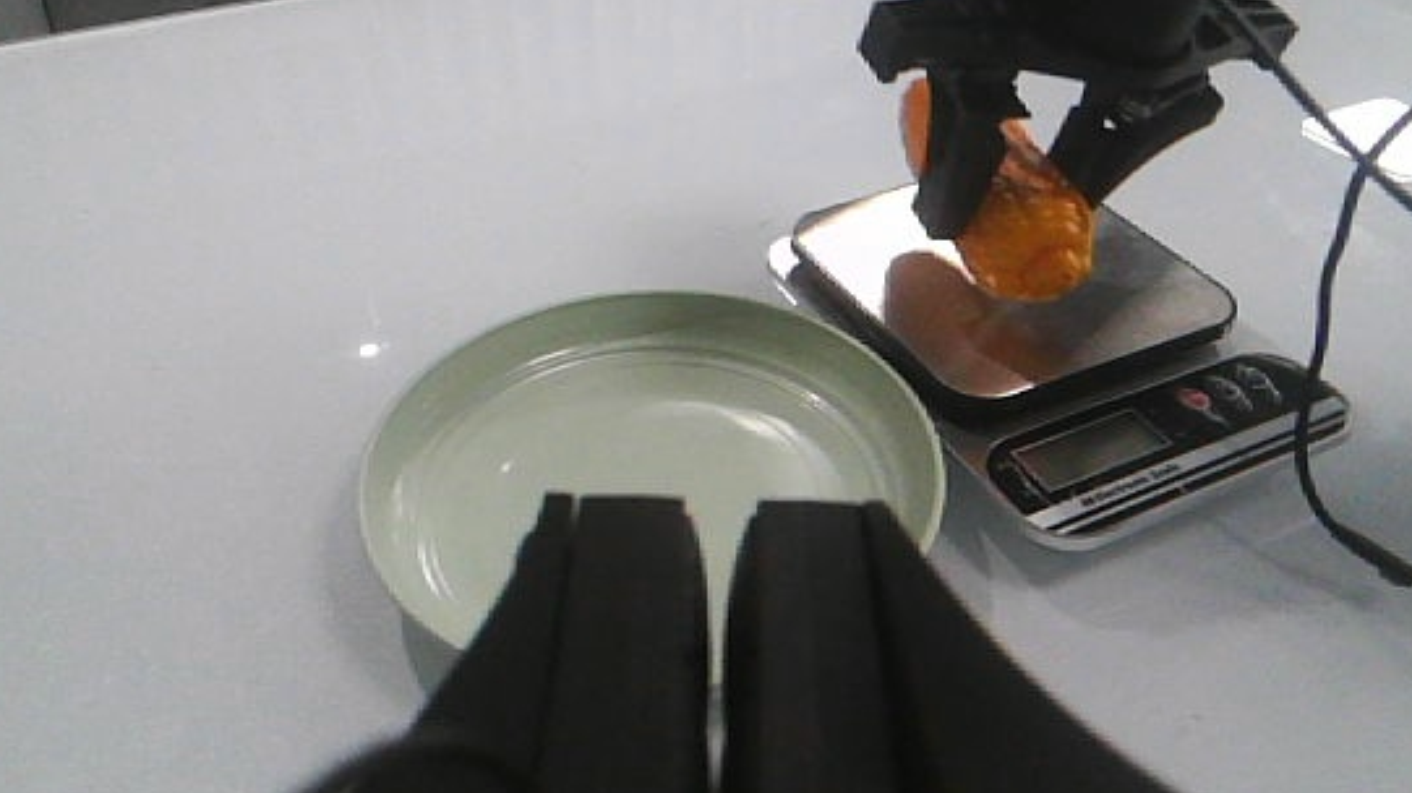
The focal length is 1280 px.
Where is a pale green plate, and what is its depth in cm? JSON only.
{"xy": [507, 481], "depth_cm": 45.3}
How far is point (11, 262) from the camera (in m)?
0.591
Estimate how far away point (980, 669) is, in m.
0.084
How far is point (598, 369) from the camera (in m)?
0.501
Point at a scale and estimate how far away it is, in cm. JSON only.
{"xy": [1162, 285], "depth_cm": 50.5}
